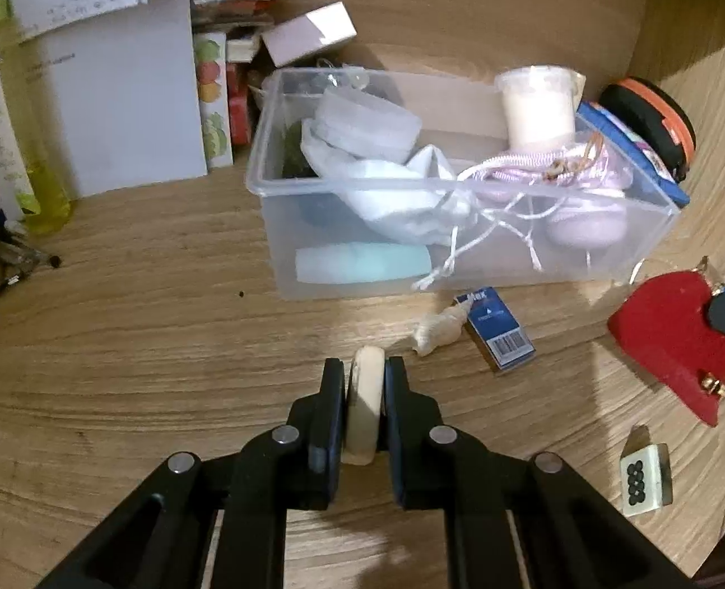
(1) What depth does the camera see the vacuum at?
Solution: I can't answer that: there isn't a vacuum in the photo.
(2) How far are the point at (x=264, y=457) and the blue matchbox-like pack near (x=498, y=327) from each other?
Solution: The vector from the point at (x=264, y=457) to the blue matchbox-like pack near (x=498, y=327) has a length of 5.3 inches.
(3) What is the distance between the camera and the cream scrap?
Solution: The photo places the cream scrap at a depth of 6.2 inches.
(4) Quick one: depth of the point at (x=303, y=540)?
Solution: From the viewpoint of this photo, the point at (x=303, y=540) is 4.1 inches away.
